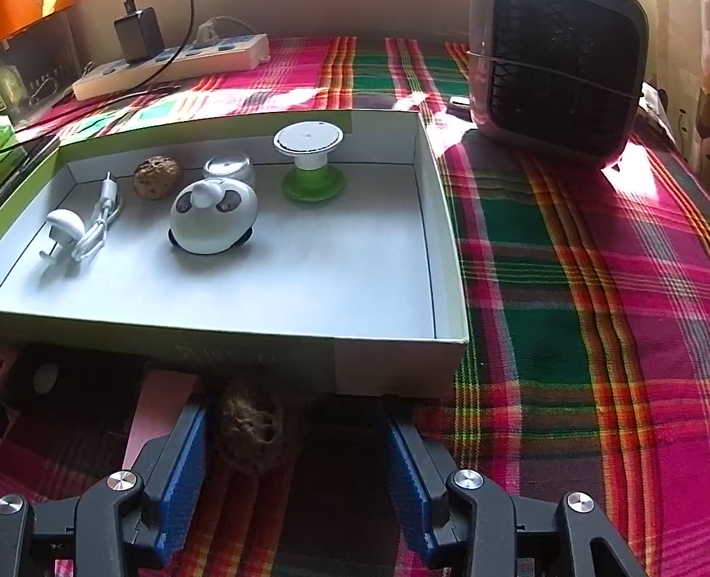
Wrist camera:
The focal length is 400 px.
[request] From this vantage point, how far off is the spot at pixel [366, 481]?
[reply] approx. 0.114 m
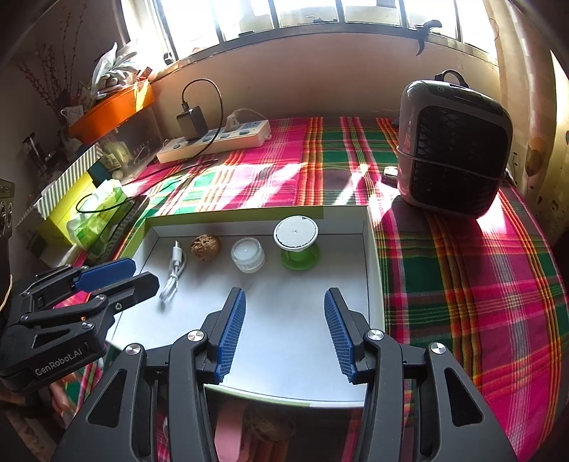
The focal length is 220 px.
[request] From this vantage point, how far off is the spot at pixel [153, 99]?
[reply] approx. 0.422 m
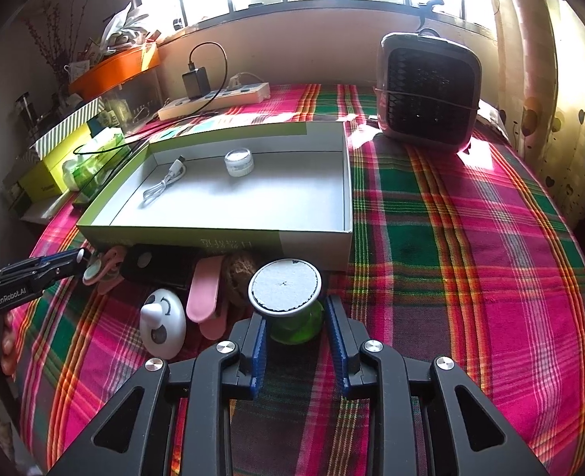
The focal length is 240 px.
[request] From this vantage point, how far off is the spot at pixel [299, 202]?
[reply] approx. 0.188 m
